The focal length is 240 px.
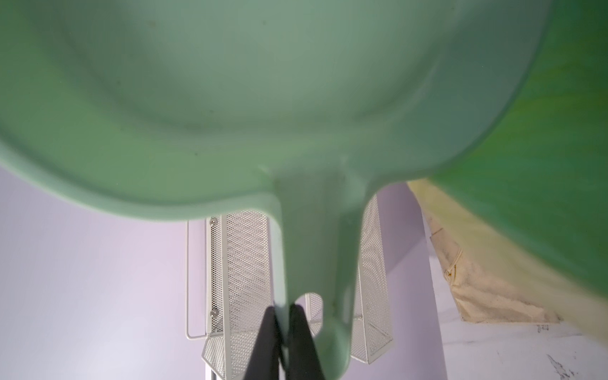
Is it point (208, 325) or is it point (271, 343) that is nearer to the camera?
point (271, 343)

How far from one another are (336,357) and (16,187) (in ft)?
2.004

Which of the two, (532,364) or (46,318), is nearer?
(532,364)

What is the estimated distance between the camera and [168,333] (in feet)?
1.332

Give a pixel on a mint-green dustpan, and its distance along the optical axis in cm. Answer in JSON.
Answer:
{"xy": [246, 66], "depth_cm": 6.9}

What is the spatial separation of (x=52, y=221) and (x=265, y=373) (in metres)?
0.556

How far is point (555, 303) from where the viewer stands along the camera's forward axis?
278 mm

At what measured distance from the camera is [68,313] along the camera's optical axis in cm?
38.9

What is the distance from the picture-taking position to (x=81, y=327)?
0.390m

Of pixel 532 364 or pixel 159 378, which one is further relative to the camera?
pixel 159 378

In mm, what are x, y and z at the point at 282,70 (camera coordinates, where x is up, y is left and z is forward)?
(34, 7, 73)

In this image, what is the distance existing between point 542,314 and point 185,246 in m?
0.496

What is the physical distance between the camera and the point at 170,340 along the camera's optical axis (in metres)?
0.405

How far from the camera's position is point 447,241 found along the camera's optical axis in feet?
1.349

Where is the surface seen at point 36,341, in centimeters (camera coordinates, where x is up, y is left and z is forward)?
(-24.2, 45.7, 37.8)

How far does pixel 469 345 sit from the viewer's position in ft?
1.279

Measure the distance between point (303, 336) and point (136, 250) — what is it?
0.462 m

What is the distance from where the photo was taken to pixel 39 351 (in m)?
0.377
